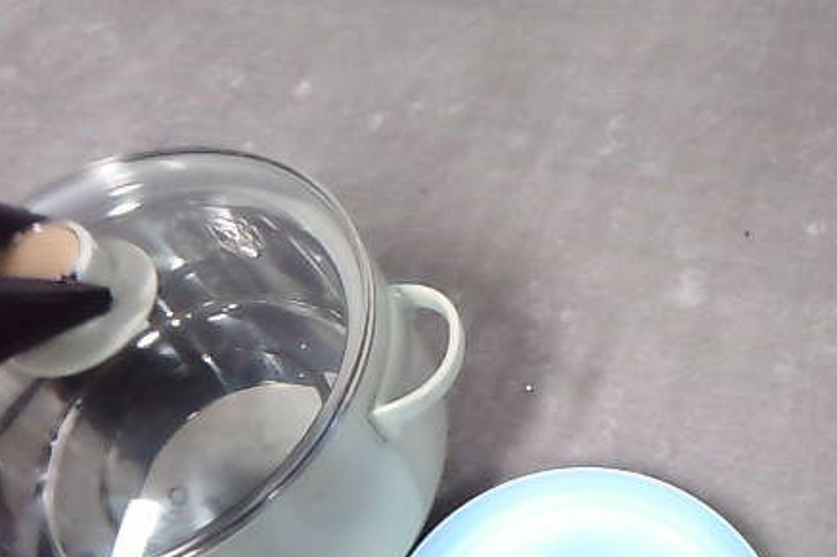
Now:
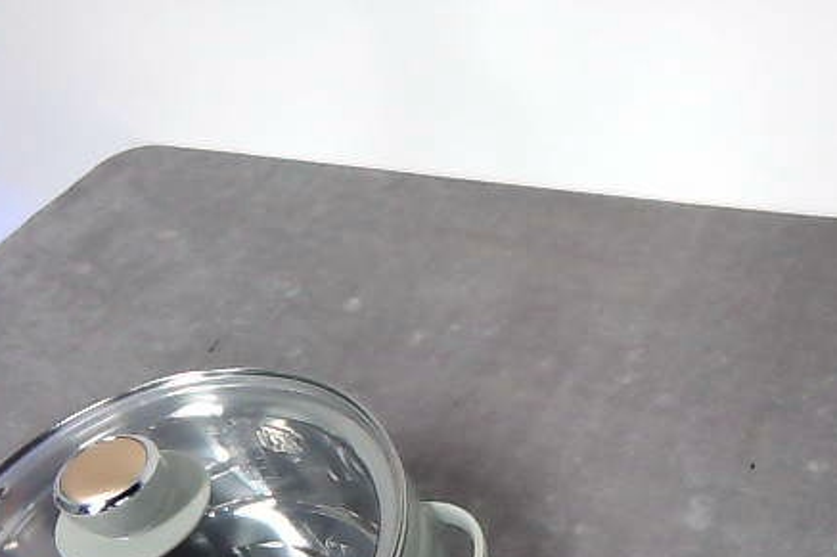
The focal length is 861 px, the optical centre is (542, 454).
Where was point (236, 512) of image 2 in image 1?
[200, 318]
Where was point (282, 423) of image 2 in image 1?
[232, 214]
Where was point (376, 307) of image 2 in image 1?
[329, 89]
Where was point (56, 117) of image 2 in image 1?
out of view
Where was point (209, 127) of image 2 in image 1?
out of view
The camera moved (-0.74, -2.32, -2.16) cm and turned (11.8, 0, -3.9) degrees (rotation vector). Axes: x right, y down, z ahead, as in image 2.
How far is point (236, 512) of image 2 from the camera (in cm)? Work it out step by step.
Match in image 1: (200, 318)
Lens distortion: small
With the camera's turn undone = (200, 318) rotated by (-11.8, 0, 3.9) degrees = (209, 474)
Shift in y = 474 - 512 = -38 px
Pixels from centre = 474 - 454 = 20 px
Depth = (focal length × move down - pixels from centre × move ahead) / shift = (861 × (-2.32) - 20 × (-2.16)) / (-38) = (-1997.52 - (-43.2)) / (-38) = -1954.32 / (-38) = 51.4 cm
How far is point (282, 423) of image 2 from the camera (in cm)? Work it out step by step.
Match in image 1: (232, 214)
Lens distortion: small
With the camera's turn undone = (232, 214) rotated by (-11.8, 0, 3.9) degrees = (254, 378)
Shift in y = 378 - 423 = -45 px
Pixels from centre = 378 - 454 = -76 px
Depth = (focal length × move down - pixels from centre × move ahead) / shift = (861 × (-2.32) - (-76) × (-2.16)) / (-45) = (-1997.52 - 164.16) / (-45) = -2161.68 / (-45) = 48.0 cm
